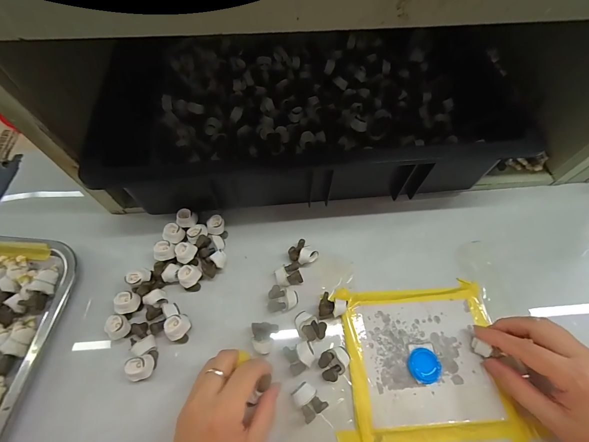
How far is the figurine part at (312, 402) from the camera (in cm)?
25.4
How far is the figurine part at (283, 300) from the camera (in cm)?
29.4
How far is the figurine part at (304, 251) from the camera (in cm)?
31.9
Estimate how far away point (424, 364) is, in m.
0.269
